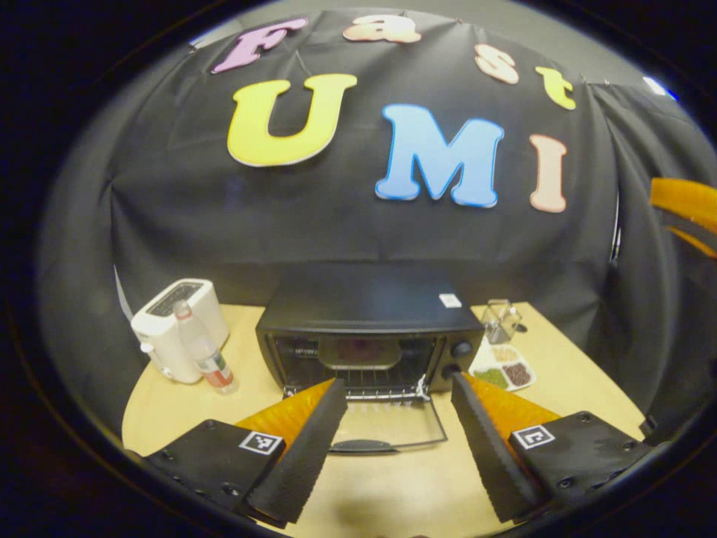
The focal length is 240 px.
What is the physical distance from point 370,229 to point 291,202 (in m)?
0.220

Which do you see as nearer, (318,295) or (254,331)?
(318,295)

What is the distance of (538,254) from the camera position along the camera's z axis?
647mm

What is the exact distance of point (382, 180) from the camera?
563mm

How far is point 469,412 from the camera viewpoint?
0.090 metres

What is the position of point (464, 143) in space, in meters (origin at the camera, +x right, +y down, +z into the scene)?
(0.274, -0.396, 0.521)

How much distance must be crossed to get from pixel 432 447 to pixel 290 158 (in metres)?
0.733

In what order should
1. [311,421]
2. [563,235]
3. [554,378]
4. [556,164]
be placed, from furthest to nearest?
[563,235], [556,164], [554,378], [311,421]

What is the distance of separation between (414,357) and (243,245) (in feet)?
1.766

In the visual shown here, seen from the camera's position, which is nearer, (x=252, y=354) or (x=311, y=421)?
(x=311, y=421)

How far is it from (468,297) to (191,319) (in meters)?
0.757

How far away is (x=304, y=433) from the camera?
77mm

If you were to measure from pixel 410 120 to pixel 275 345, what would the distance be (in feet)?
2.111

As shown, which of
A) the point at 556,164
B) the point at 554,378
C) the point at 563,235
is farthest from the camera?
the point at 563,235

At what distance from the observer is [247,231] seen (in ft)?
1.947

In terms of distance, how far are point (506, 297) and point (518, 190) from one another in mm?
430

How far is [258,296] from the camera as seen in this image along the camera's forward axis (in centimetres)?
69.5

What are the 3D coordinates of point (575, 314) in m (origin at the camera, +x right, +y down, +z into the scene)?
(0.904, 0.220, 0.678)

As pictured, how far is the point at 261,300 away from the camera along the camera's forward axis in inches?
27.71

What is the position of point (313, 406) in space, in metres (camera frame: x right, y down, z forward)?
(-0.027, 0.082, 0.105)

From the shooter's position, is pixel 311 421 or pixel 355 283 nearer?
pixel 311 421

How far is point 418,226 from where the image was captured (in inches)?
24.11

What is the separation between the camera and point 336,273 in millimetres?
492
